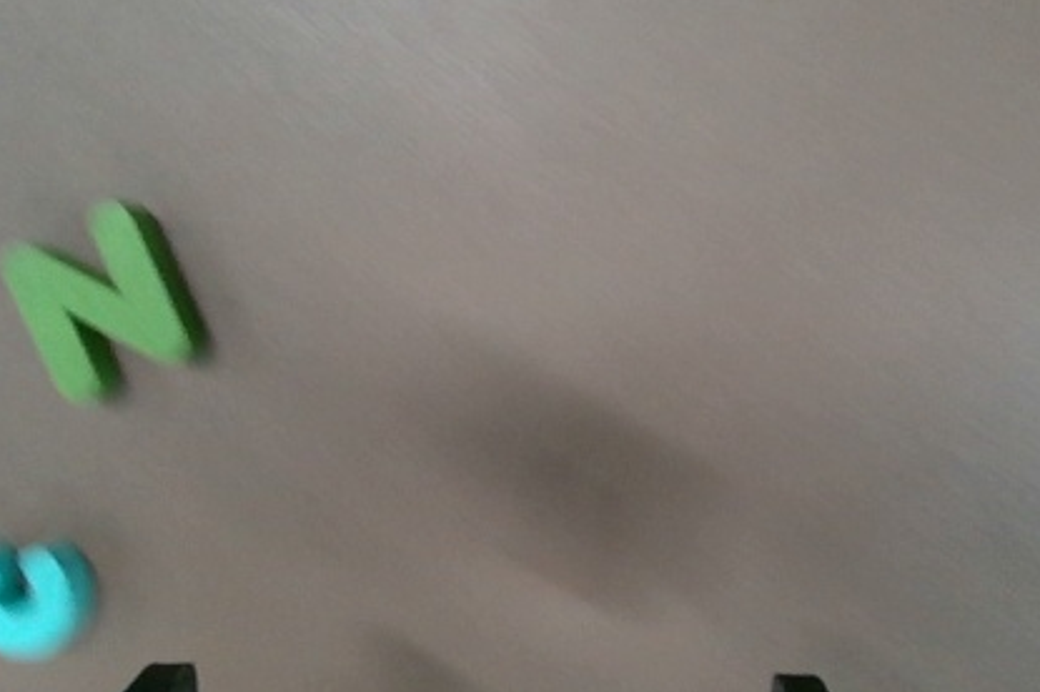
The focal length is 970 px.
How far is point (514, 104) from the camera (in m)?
0.180
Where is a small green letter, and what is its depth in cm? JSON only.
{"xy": [73, 309], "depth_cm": 18.7}
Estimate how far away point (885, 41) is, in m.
0.172
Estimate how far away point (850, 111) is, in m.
0.174
